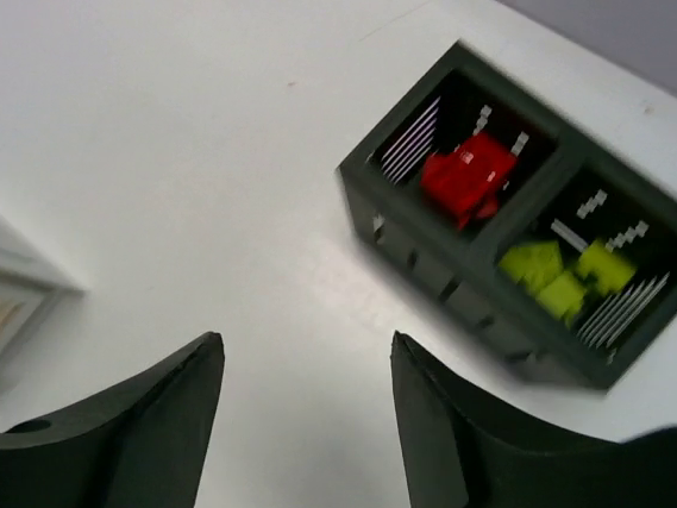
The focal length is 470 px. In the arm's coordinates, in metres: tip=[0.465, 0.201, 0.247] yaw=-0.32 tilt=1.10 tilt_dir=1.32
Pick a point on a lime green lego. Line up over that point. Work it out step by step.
Lime green lego: pixel (609, 268)
Spot straight below the gripper: (354, 371)
Gap right in the image ≈ 0.167 m
Gap up in the image ≈ 0.063 m
Image right, in the arm's axes = (cos(yaw), sin(yaw)) = (cos(-0.32), sin(-0.32)) = (0.949, -0.315)
Image up, in the arm's axes = (-sin(yaw), cos(yaw)) = (0.315, 0.949)
Move = gap right × image right + gap up × image up = 0.167 × (0.949, -0.315) + 0.063 × (0.315, 0.949) = (0.178, 0.007) m
Target = tip + move = (0.465, 0.201) + (0.178, 0.007) = (0.643, 0.208) m
Length of the move = √(0.178² + 0.007²) = 0.178 m
Lined up before the move (within 0.02 m)? 0.178 ≥ 0.02, so no
